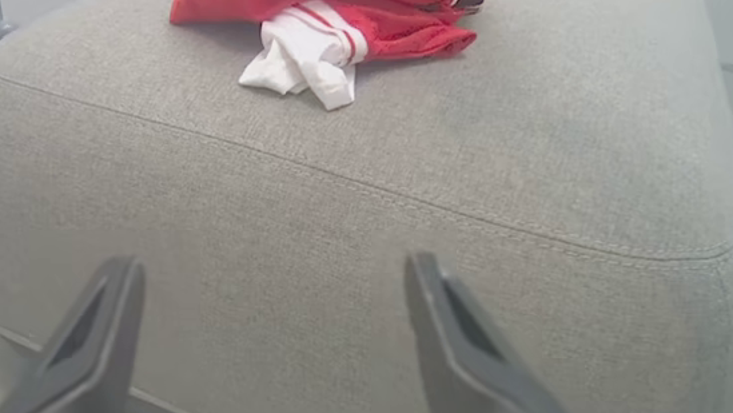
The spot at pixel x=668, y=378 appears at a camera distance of 0.322 meters.
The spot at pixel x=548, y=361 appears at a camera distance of 0.324 meters.
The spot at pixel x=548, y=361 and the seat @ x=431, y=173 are 0.106 meters apart.
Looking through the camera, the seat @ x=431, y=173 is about 0.336 meters away.
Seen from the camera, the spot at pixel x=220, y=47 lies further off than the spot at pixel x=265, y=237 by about 0.053 meters.
